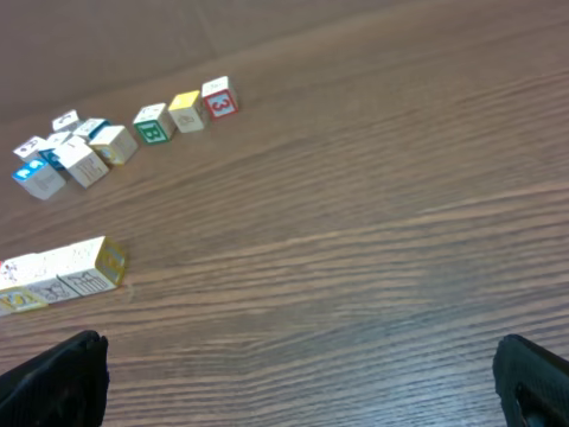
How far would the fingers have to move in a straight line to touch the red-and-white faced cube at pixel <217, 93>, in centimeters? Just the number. 36.1
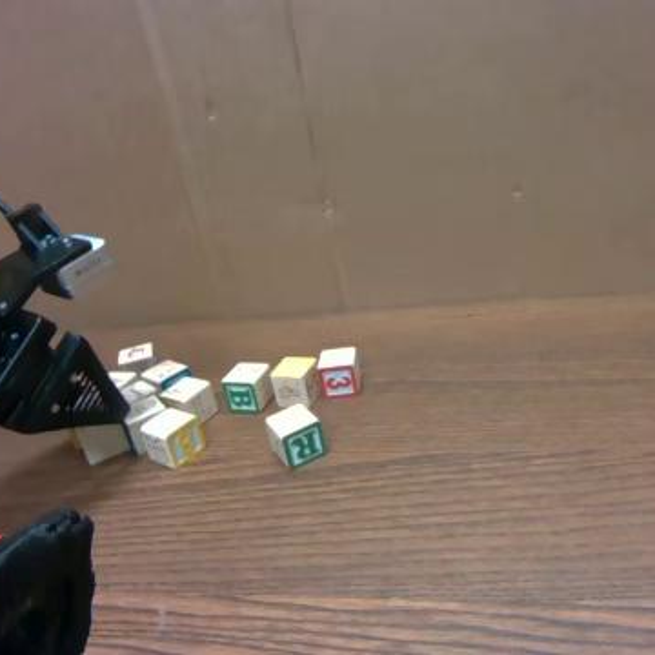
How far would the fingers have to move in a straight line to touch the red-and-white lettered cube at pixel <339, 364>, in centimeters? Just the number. 39.2
